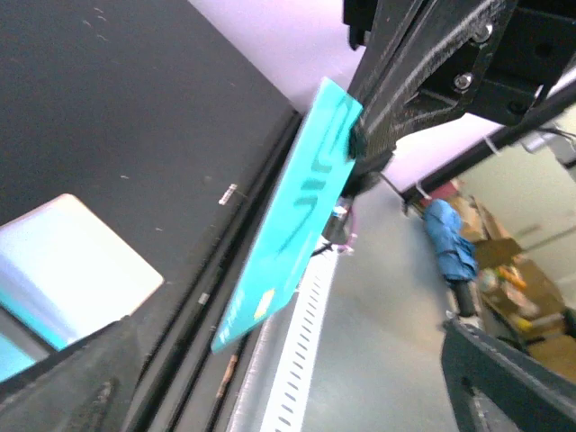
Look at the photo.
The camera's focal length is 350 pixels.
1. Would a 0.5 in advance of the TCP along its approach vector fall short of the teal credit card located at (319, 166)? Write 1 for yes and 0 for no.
1
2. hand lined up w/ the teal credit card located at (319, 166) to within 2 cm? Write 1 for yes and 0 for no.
0
